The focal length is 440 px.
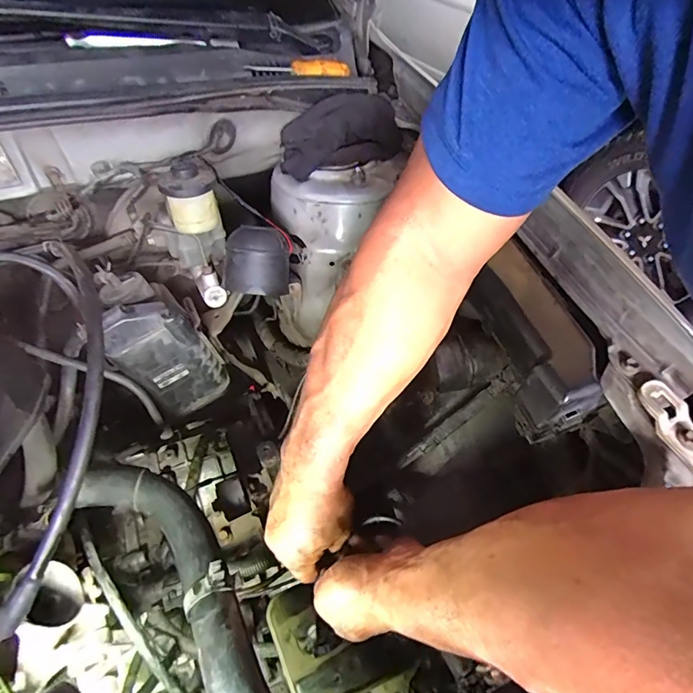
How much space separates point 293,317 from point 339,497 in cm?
30.6

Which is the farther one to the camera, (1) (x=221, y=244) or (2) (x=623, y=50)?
(1) (x=221, y=244)

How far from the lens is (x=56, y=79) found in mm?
432

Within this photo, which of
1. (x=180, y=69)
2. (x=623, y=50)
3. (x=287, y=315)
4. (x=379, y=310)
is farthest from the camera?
(x=287, y=315)

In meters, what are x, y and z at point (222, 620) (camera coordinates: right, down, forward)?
(-0.100, 0.221, 0.359)

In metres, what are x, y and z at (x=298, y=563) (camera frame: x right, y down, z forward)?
(-0.043, 0.195, 0.398)

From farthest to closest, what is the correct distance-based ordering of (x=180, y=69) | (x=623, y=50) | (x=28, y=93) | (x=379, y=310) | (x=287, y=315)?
(x=287, y=315) > (x=180, y=69) > (x=28, y=93) > (x=379, y=310) > (x=623, y=50)

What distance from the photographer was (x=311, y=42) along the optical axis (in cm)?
58.2

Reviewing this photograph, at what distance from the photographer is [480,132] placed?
25.6 cm

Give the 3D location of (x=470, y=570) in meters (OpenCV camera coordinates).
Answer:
(0.073, 0.132, 0.260)

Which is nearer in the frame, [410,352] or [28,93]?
[410,352]

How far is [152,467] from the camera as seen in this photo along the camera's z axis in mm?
634

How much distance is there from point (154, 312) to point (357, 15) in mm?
500

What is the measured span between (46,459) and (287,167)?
41.3 cm

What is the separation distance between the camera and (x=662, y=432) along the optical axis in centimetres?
32.5

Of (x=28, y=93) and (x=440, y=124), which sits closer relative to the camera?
(x=440, y=124)

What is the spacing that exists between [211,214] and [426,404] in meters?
0.328

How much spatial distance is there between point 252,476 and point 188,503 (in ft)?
0.308

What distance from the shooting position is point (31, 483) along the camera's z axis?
1.378 feet

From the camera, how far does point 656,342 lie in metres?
0.352

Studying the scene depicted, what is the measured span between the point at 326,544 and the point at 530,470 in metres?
0.268

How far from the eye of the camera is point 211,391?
597 millimetres

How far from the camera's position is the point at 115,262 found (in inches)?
24.54
